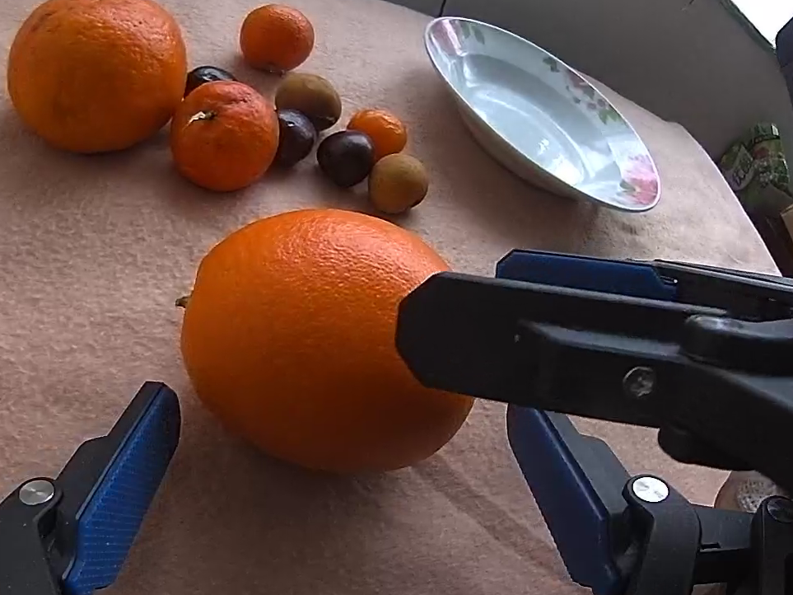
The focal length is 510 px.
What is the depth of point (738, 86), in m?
0.653
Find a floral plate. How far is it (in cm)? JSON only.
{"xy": [535, 114], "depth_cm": 32.7}
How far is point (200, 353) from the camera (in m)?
0.105
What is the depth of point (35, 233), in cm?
14.2
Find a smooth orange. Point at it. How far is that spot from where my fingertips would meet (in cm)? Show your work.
Where the fingertips would meet: pixel (343, 383), depth ≈ 13.1 cm
Smooth orange: pixel (288, 330), depth ≈ 9.8 cm
Forward = object depth - fingertip depth = 9.8 - 13.1 = -3.3 cm
Right of the fingertips ≈ -1.1 cm
Down from the fingertips ≈ -1.9 cm
Distance = sqrt(forward^2 + right^2 + down^2) = sqrt((-3.3)^2 + (-1.1)^2 + (-1.9)^2) = 4.0 cm
